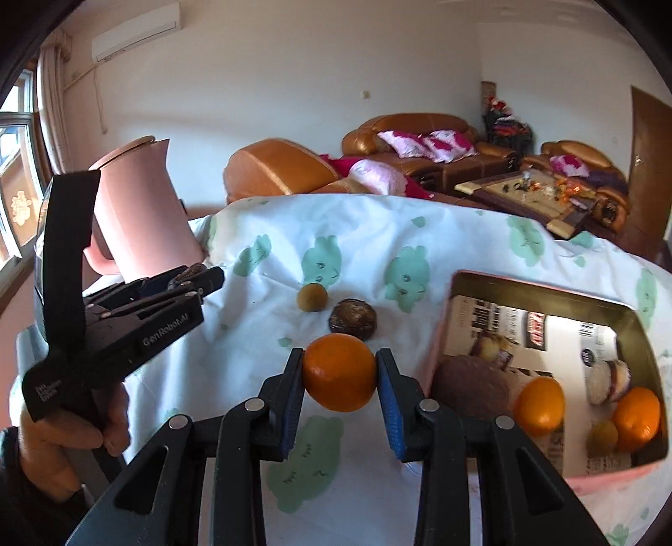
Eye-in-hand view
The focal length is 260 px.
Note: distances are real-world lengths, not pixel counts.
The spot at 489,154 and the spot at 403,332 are 11.1 feet apart.
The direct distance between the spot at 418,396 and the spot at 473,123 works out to 14.6 feet.
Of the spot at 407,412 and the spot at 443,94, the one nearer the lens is the spot at 407,412.
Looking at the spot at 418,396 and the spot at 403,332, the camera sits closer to the spot at 418,396.
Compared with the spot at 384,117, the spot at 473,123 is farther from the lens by 2.5 feet.
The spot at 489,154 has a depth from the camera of 8.1 feet.
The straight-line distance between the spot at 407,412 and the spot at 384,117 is 9.5 feet.
